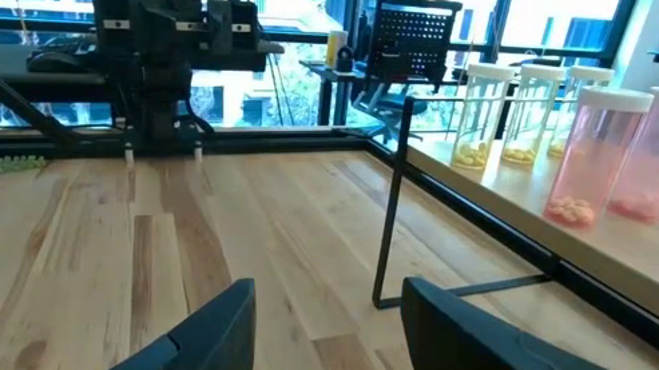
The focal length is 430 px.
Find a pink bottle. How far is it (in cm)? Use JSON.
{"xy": [611, 107], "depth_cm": 18.1}
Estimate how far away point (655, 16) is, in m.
3.885
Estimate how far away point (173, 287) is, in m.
0.385
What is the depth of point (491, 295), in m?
0.412
